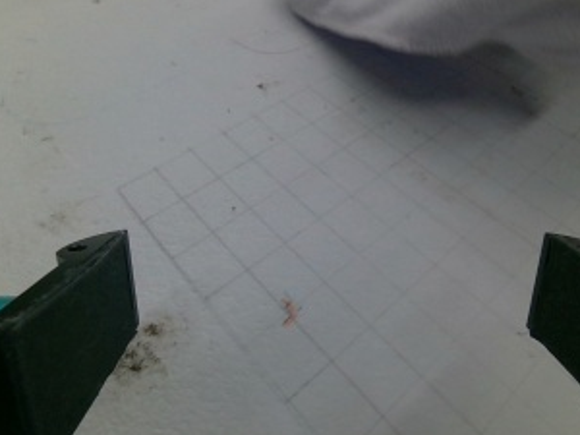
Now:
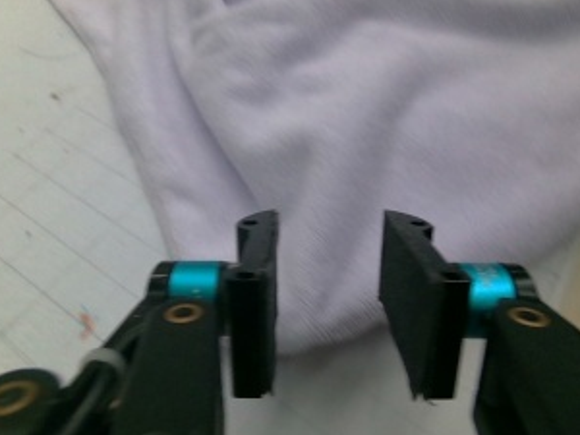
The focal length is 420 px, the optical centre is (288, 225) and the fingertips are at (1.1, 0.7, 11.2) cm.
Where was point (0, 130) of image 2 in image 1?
[210, 107]
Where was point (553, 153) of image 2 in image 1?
out of view
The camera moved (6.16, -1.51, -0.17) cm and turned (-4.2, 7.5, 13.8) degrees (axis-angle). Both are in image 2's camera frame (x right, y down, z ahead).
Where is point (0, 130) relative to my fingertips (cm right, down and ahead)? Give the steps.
Match in image 1: (210, 107)
Lens distortion: small
With the camera's turn undone = (210, 107) rotated by (4.2, -7.5, -13.8) degrees = (118, 98)
Parallax in x = 118 - 0 = 118 px
Pixels from centre = 118 - 288 = -170 px
Depth = (focal length × move right - pixels from centre × move ahead) / parallax = (420 × 6.16 - (-170) × (-0.17)) / 118 = (2587.2 - 28.9) / 118 = 2558.3 / 118 = 21.7 cm
Right of the camera ≈ -15.0 cm
Down from the camera ≈ -5.0 cm
Offset = (right, down, depth) - fingertips = (-15.0, -5.0, 21.7) - (1.1, 0.7, 11.2) = (-16.1, -5.7, 10.5) cm
Between the fingers? no
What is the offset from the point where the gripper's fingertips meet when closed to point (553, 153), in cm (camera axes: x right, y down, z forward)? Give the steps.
Match in image 1: out of view, so can't triangulate
Depth ≈ 16.9 cm
Right of the camera = (x - centre x) × depth / focal length = (553 - 288) × 16.9 / 420 = 10.7 cm
Down from the camera = (y - centre y) × depth / focal length = (153 - 225) × 16.9 / 420 = -2.9 cm
Offset = (right, down, depth) - fingertips = (10.7, -2.9, 16.9) - (1.1, 0.7, 11.2) = (9.6, -3.6, 5.7) cm
Between the fingers? no
